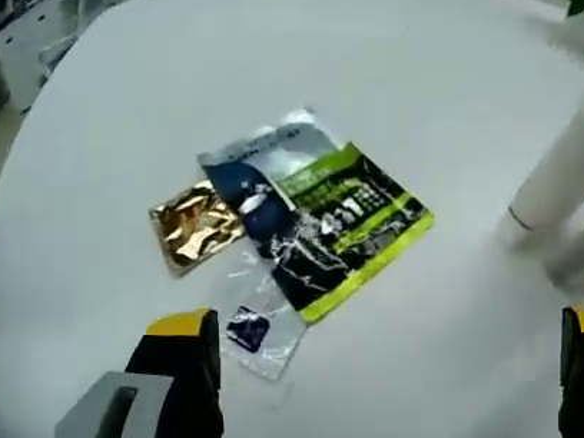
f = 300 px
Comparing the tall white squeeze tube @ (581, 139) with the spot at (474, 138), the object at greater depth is the spot at (474, 138).
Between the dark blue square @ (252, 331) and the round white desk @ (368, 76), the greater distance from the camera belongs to the round white desk.
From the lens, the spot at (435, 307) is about 17 centimeters away.
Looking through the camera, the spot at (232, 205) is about 22 centimeters away.
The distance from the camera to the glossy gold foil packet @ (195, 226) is 21 centimeters.
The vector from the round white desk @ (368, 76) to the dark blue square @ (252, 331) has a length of 29 centimeters.
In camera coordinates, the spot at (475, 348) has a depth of 15 centimeters.
